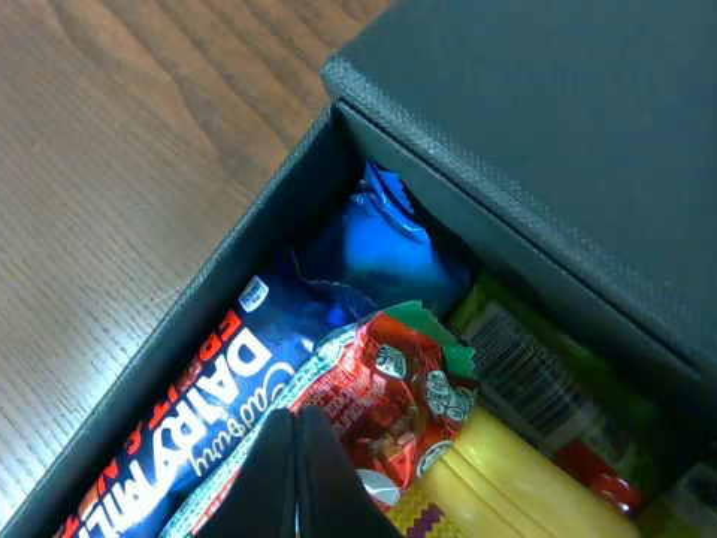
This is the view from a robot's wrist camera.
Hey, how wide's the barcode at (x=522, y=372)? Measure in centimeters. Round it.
roughly 2 centimeters

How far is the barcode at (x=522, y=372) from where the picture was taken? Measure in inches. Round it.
roughly 5 inches

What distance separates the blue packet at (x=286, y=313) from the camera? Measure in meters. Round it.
roughly 0.11 meters

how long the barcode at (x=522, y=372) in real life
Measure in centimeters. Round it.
roughly 3 centimeters

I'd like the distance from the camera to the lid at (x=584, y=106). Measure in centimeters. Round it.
roughly 9 centimeters

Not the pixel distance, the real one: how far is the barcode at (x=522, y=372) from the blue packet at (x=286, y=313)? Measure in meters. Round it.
roughly 0.07 meters

